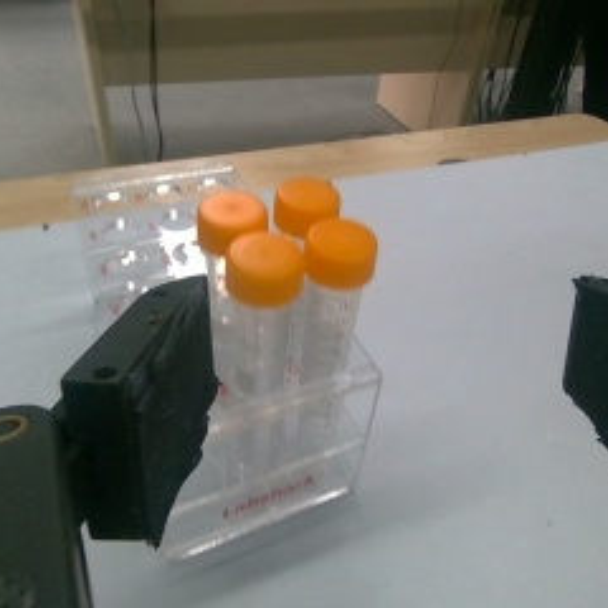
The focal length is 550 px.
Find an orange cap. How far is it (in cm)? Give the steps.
Location: (231, 216)
Edge pixels: (198, 236), (259, 200)
Apparent size = √((259 - 198)² + (236 - 200)²) = 71 px
True size ≈ 2.1 cm
Depth = focal length × true size / apparent size = 550 × 2.1 / 71 = 16.3 cm
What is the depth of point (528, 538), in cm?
22.3
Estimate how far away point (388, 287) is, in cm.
33.4
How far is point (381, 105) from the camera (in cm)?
233.0
